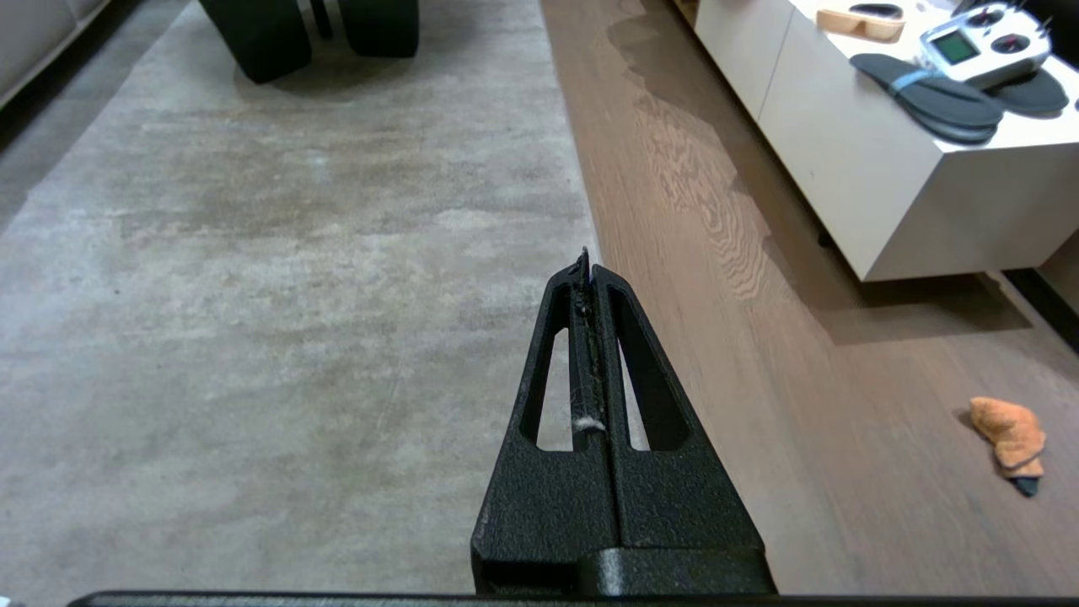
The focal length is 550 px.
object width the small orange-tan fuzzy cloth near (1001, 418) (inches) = 3.2
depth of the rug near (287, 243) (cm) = 128.4
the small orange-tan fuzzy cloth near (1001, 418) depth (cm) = 93.4
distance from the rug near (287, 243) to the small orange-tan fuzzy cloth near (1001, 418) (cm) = 147.3
